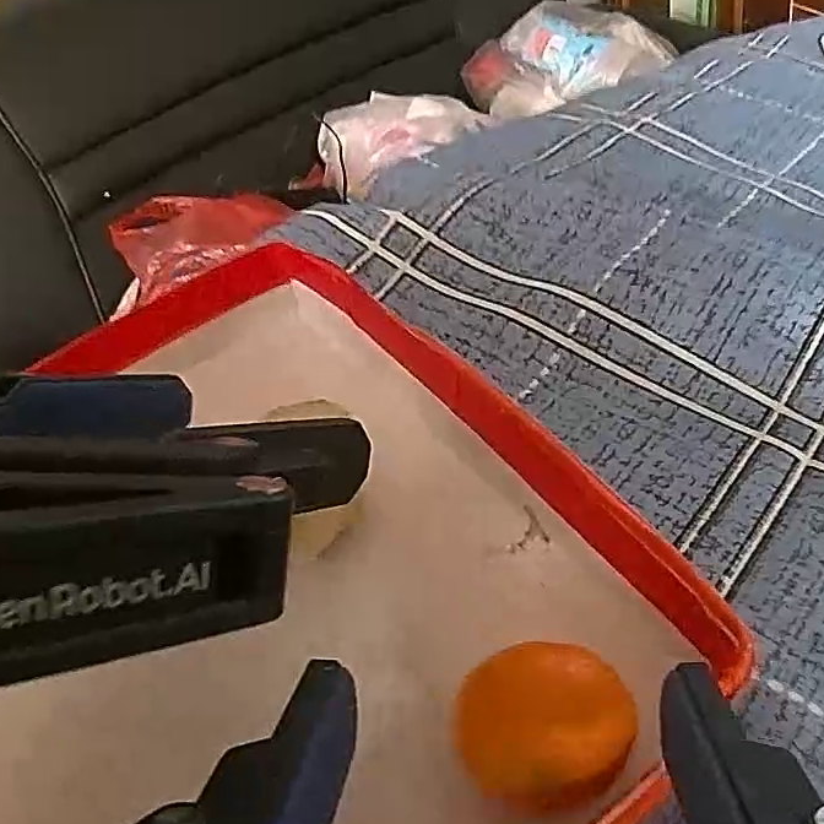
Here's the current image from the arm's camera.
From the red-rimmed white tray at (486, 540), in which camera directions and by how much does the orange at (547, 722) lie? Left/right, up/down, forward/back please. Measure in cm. right by 1.2 / down by 3.0 / back by 5.9
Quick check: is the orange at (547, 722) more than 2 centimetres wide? yes
